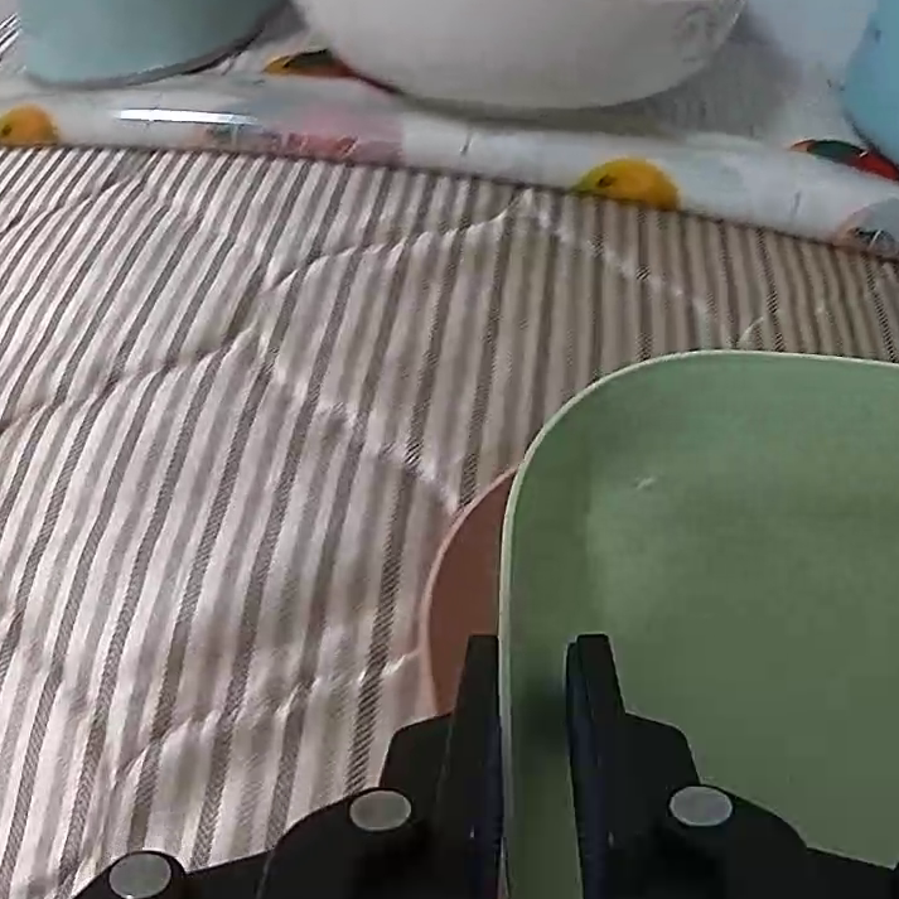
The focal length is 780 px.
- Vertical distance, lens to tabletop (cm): 17.5
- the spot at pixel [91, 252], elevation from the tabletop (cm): 0.0
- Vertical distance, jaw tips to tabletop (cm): 4.8
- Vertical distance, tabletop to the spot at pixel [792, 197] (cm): 2.1
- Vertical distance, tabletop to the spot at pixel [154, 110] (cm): 1.9
